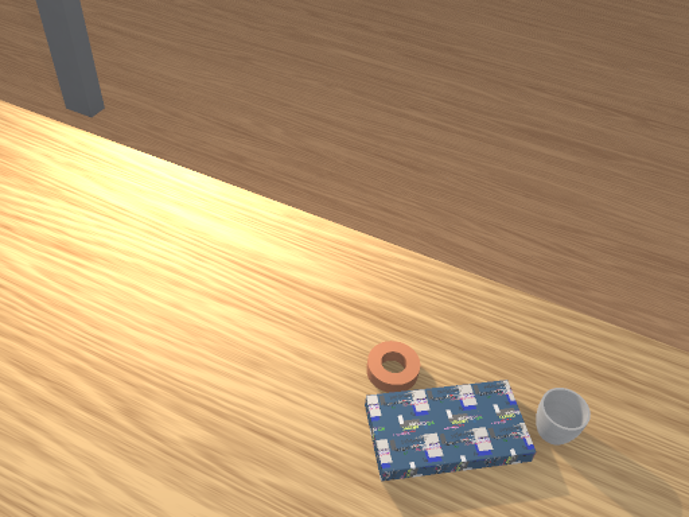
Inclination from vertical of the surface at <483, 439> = 90°
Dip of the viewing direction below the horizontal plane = 45°
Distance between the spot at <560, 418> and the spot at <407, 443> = 19.8 cm
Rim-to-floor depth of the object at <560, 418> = 4.6 cm
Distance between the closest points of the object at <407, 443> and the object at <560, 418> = 1.5 cm
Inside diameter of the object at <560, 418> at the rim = 5.0 cm
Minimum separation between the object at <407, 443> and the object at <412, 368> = 1.2 cm
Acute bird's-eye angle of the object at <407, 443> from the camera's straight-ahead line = 77°
